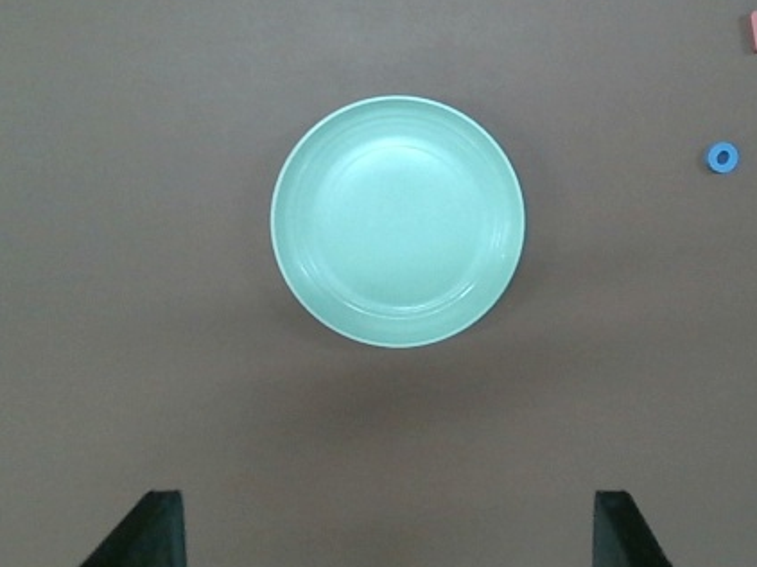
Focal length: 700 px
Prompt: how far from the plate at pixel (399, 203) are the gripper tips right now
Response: 0.407 m

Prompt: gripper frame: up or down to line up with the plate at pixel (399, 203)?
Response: up

